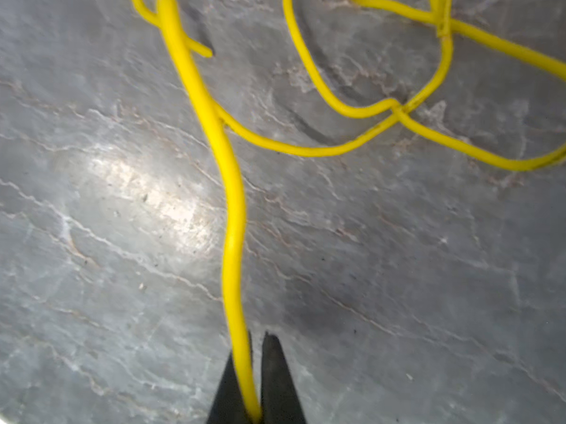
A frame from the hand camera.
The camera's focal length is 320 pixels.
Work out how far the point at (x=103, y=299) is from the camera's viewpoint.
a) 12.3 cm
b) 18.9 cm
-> a)
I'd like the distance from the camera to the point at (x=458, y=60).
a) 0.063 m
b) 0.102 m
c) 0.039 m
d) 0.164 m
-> b)
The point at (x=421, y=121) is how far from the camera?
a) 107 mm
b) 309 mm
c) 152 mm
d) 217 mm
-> a)
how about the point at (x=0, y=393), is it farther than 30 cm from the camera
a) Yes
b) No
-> b)
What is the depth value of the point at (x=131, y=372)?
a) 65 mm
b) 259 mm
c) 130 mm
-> c)
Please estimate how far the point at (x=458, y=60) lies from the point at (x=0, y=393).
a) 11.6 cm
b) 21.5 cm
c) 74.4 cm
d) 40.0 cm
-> b)
